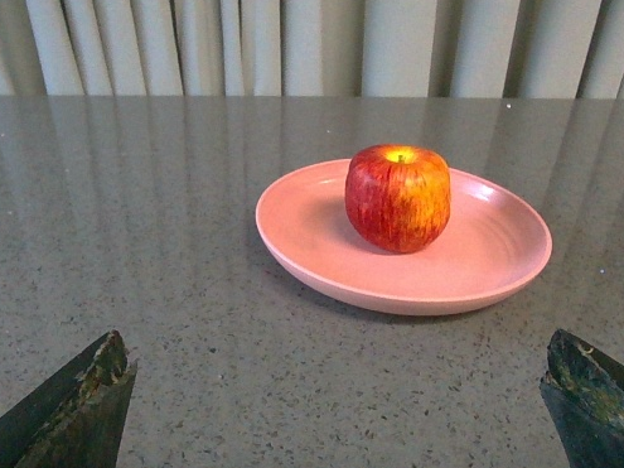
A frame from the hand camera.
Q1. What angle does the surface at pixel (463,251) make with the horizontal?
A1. 4°

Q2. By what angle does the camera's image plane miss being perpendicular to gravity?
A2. 60°

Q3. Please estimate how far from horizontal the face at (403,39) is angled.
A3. 85°

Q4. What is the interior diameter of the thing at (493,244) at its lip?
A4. 0.185 m

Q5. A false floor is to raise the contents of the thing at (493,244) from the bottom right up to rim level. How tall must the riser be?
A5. 0.025 m

